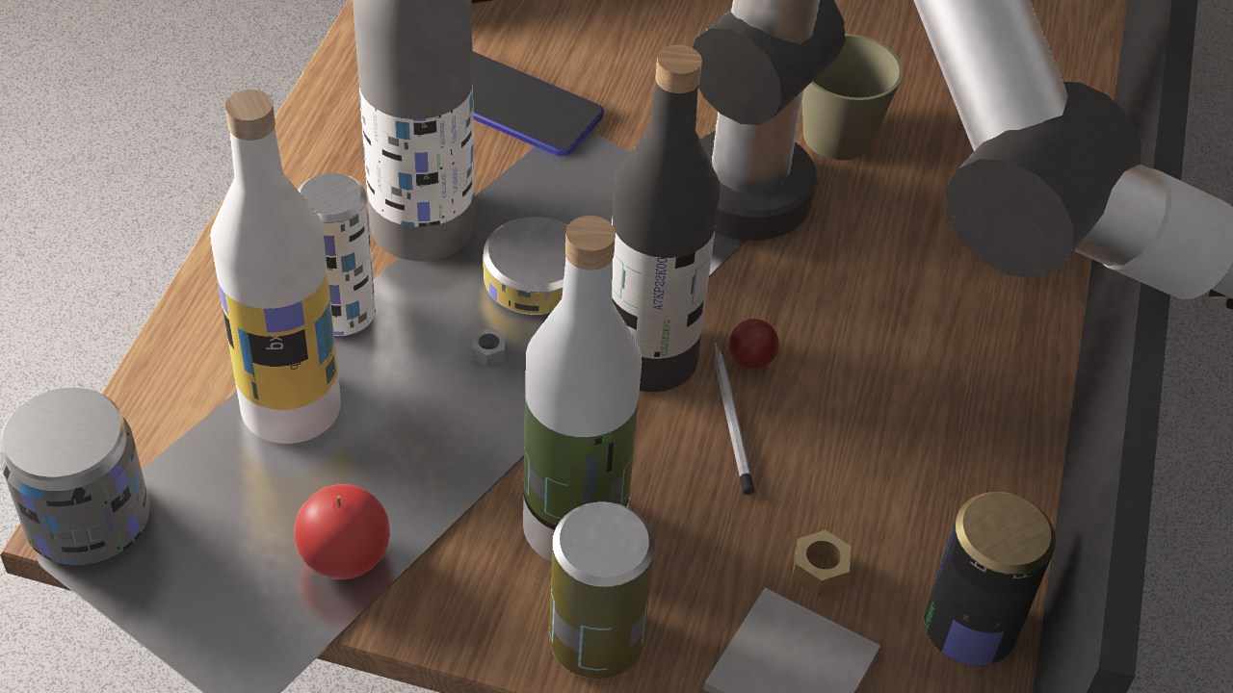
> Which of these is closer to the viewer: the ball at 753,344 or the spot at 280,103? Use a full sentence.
Between the spot at 280,103 and the ball at 753,344, the nearer to the camera turns out to be the ball at 753,344.
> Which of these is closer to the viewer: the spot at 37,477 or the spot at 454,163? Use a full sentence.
Between the spot at 454,163 and the spot at 37,477, the nearer to the camera turns out to be the spot at 37,477.
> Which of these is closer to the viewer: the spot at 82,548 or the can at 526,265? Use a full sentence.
Between the can at 526,265 and the spot at 82,548, the nearer to the camera turns out to be the spot at 82,548.
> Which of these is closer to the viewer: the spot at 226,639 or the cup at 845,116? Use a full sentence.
Between the cup at 845,116 and the spot at 226,639, the nearer to the camera turns out to be the spot at 226,639.
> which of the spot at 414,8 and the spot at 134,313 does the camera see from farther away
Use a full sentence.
From the camera's viewpoint, the farther of the spot at 414,8 and the spot at 134,313 is the spot at 134,313.
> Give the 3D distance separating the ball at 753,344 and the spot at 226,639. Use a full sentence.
The real-world distance between the ball at 753,344 and the spot at 226,639 is approximately 1.5 ft.
